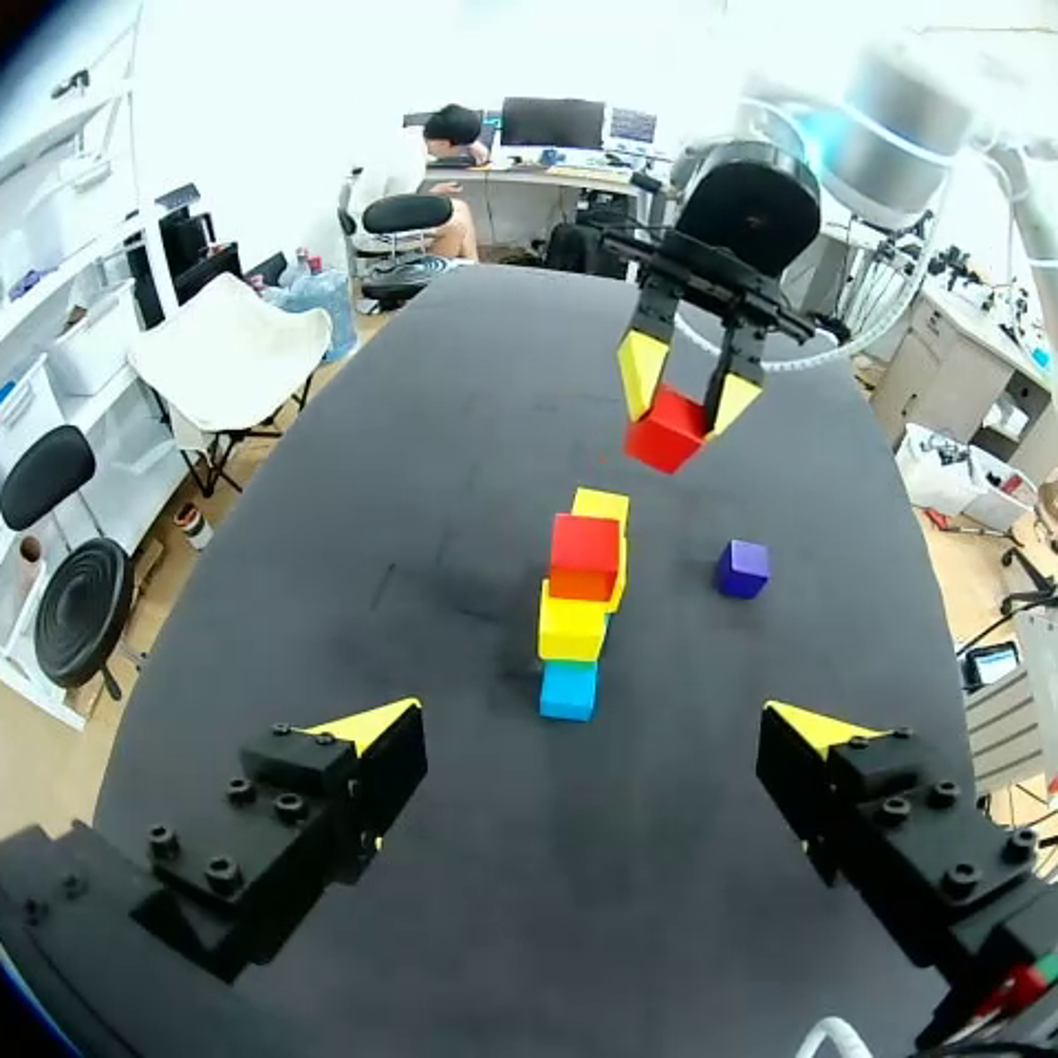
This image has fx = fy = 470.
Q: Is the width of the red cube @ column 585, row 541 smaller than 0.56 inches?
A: no
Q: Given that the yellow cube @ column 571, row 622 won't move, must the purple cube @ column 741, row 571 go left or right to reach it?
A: left
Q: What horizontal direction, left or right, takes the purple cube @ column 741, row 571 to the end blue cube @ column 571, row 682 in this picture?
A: left
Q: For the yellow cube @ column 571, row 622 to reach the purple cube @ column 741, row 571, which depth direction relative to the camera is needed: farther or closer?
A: farther
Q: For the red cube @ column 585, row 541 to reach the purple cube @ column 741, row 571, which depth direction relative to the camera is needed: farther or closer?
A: farther
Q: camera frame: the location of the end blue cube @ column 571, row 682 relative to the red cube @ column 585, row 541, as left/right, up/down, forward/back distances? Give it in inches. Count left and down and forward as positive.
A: (+0.3, +3.2, +1.8)
